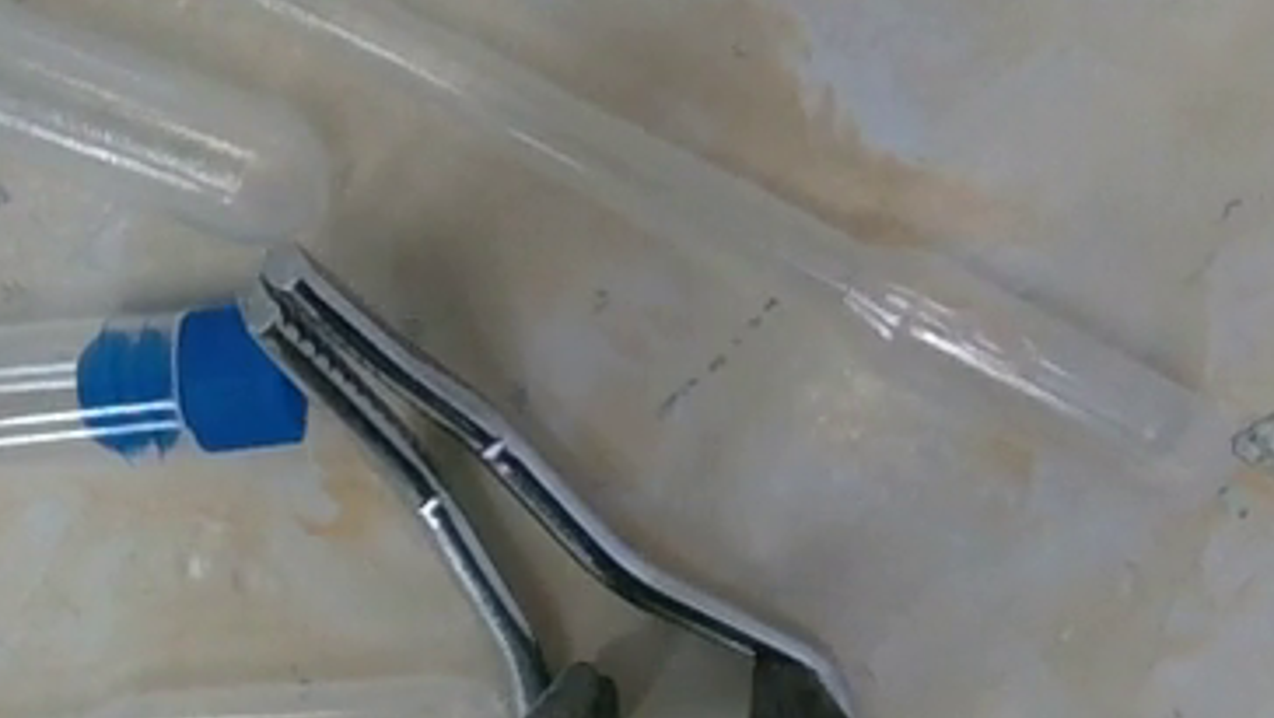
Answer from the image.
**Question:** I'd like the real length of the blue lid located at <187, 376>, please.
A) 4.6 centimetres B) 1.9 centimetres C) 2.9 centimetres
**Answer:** B

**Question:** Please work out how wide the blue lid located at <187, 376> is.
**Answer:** 1.1 centimetres

